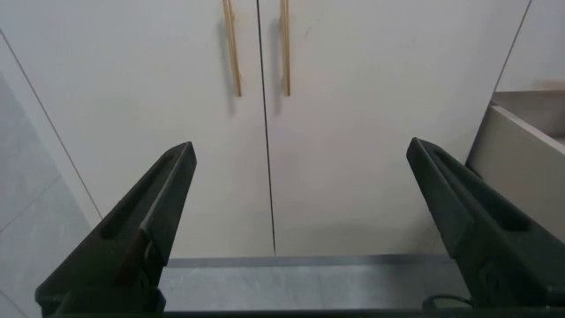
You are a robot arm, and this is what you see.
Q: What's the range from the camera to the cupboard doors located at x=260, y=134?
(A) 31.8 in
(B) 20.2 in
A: B
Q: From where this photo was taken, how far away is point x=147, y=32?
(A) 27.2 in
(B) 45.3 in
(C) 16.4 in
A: C
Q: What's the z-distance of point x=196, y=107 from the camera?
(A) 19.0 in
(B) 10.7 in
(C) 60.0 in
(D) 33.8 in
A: A
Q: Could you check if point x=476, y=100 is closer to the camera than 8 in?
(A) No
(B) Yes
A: A
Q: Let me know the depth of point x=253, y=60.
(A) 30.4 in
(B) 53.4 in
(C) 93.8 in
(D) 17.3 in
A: D
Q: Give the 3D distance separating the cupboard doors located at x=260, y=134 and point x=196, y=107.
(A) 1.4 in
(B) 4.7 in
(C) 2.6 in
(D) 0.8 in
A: B
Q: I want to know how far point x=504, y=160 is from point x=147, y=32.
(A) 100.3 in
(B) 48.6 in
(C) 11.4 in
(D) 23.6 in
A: D
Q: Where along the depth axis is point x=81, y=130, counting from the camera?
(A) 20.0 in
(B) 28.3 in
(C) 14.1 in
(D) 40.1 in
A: A
